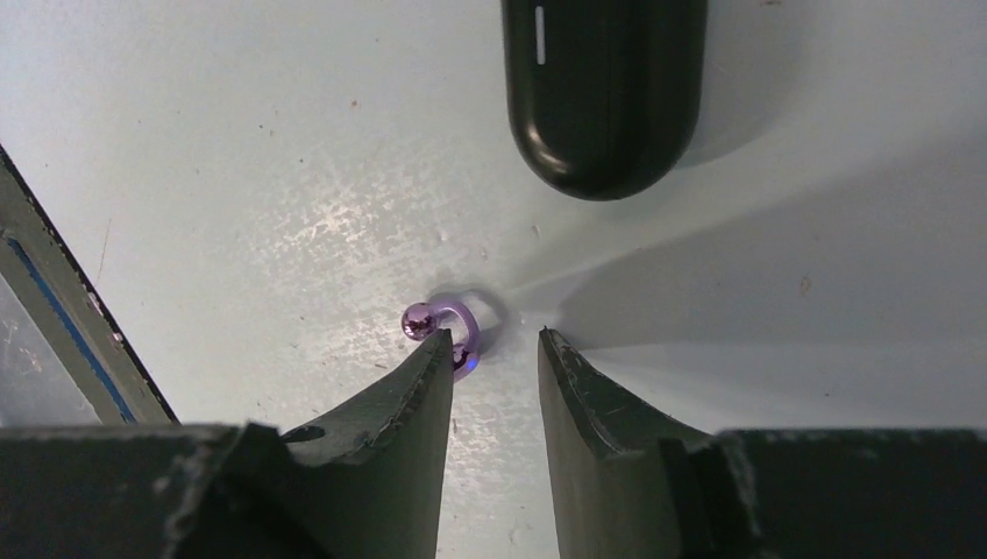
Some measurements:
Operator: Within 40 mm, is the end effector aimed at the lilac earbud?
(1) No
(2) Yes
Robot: 2
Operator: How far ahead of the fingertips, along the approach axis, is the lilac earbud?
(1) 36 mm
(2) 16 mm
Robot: 2
